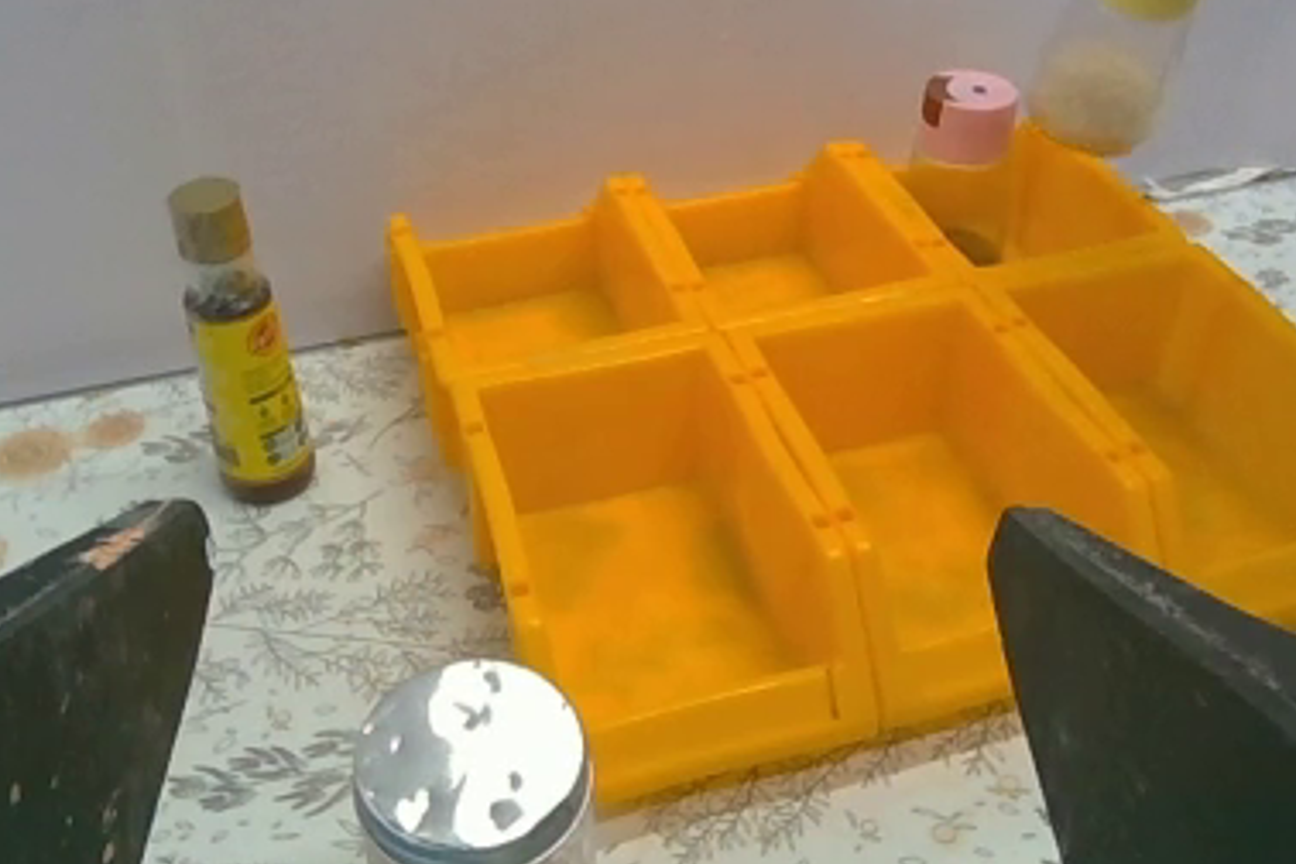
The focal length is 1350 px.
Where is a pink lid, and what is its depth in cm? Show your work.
Position in the image: (968, 108)
Opposite edges: (925, 111), (1013, 126)
Size in pixels = √((1013 − 925)² + (126 − 111)²) = 89 px
Actual size ≈ 4.5 cm
Distance = focal length × actual size ÷ size in pixels = 1350 × 4.5 ÷ 89 = 68.3 cm
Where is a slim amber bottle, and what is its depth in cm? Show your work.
Position in the image: (252, 399)
Opposite edges: (197, 350), (283, 328)
Size in pixels = √((283 − 197)² + (350 − 328)²) = 89 px
Actual size ≈ 3.7 cm
Distance = focal length × actual size ÷ size in pixels = 1350 × 3.7 ÷ 89 = 56.1 cm
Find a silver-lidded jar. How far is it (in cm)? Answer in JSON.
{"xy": [474, 766], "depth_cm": 32.3}
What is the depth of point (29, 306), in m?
0.679
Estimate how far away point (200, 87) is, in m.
0.641
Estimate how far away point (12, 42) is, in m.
0.604
